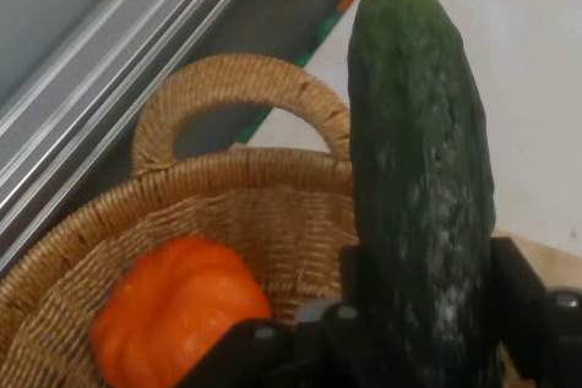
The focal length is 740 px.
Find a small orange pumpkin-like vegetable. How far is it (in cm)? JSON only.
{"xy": [179, 315], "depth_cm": 31.8}
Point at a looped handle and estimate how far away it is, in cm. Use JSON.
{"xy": [235, 100], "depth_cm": 33.6}
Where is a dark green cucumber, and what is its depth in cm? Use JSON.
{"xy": [424, 186], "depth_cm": 16.2}
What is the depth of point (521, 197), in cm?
42.1
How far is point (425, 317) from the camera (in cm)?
15.7
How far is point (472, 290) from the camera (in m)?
0.160
